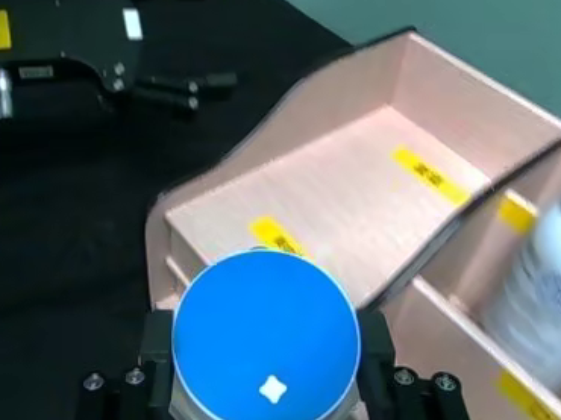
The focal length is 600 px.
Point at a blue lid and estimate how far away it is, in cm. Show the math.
Pixel: (266, 326)
Endpoints: (173, 342), (360, 342)
Size in pixels = 360 - 173 = 187 px
Real size: about 4.6 cm
Distance from the camera = focal length * real size / size in pixels = 600 * 4.6 / 187 = 14.8 cm
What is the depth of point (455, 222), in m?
0.26
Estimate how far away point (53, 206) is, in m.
0.41
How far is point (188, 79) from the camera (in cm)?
33.6
